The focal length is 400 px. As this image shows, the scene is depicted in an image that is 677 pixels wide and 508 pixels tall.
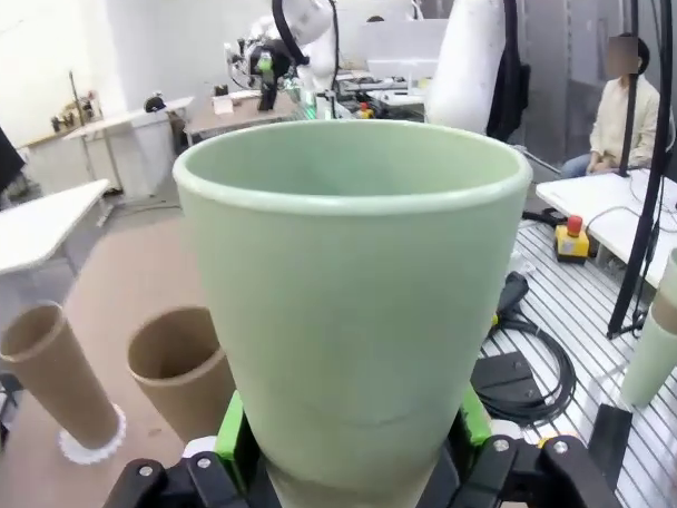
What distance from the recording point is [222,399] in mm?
275

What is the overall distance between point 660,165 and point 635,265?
151mm

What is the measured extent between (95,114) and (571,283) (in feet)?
14.390

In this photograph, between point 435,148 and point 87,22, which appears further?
point 87,22

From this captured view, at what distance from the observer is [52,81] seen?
11.267 feet

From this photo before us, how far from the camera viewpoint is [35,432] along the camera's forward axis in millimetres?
372

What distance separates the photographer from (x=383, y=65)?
87.59 inches

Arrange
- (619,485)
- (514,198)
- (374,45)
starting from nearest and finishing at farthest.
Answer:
(514,198)
(619,485)
(374,45)

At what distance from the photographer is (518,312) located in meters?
0.708

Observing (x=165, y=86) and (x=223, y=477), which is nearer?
(x=223, y=477)

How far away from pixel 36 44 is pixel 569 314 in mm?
5198

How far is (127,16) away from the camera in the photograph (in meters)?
3.134

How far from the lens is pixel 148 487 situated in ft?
0.250

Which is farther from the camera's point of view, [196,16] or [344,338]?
[196,16]

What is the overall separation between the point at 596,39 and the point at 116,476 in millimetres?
3583

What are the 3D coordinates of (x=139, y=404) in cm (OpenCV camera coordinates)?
(-23.9, 18.1, 42.1)

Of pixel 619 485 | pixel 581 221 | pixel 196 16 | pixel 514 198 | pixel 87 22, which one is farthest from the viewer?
pixel 196 16

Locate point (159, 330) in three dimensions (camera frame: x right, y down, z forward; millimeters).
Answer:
(-148, 63, 307)

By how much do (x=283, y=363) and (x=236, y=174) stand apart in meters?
0.050

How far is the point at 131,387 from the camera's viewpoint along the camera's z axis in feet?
1.458

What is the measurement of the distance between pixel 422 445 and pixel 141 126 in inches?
160.98

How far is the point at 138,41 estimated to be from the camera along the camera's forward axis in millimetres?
3474

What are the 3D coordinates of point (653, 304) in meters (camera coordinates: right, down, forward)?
(0.439, 0.070, 0.438)
